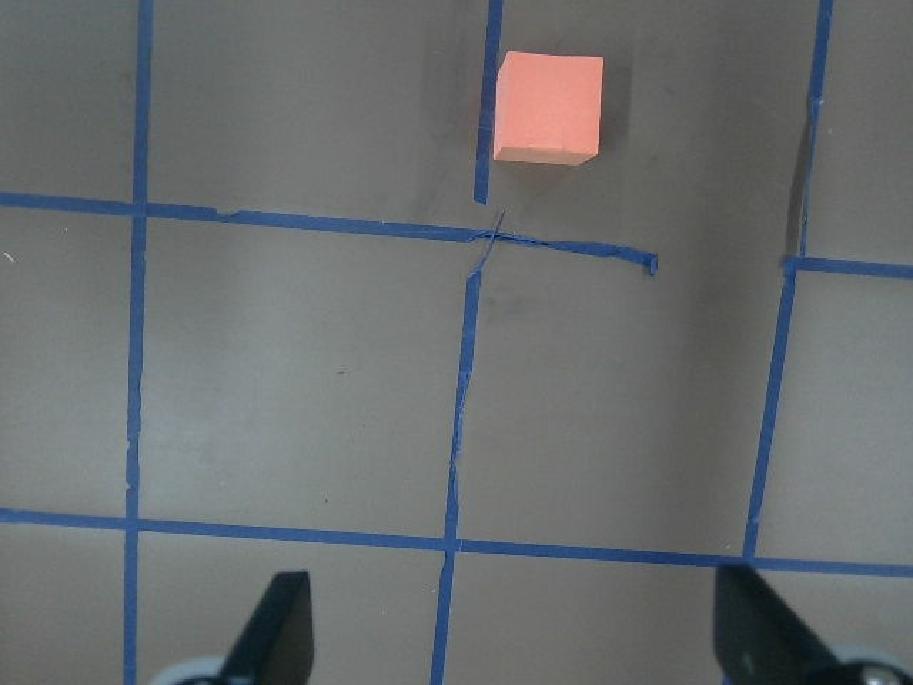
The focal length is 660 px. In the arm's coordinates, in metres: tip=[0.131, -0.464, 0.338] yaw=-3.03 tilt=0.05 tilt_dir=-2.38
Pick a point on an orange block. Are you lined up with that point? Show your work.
Orange block: at (549, 93)
Where the gripper would land: (461, 388)
Error right in the picture ≈ 0.059 m
Error up in the picture ≈ 0.196 m
Picture right, in the arm's axes = (cos(yaw), sin(yaw)) = (cos(-3.03), sin(-3.03)) = (-0.994, -0.111)
Picture up, in the arm's axes = (-sin(yaw), cos(yaw)) = (0.111, -0.994)
Move = error right × picture right + error up × picture up = 0.059 × (-0.994, -0.111) + 0.196 × (0.111, -0.994) = (-0.037, -0.201) m
Goal = tip + move = (0.131, -0.464) + (-0.037, -0.201) = (0.094, -0.665) m
Distance to move = √((-0.037)² + (-0.201)²) = 0.204 m
Lined up (within 0.02 m)? 0.204 ≥ 0.02, so no
